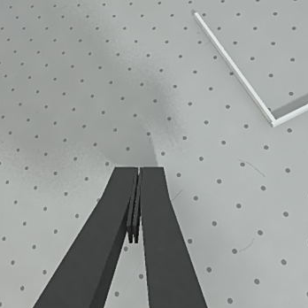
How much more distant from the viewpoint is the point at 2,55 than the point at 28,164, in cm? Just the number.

2.6

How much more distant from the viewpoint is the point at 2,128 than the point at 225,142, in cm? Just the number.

3.0

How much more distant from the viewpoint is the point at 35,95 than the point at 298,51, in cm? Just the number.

2.8

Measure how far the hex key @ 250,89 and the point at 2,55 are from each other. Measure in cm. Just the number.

16.8

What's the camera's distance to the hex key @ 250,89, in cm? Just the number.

11.2

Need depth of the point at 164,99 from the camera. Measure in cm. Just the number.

12.4

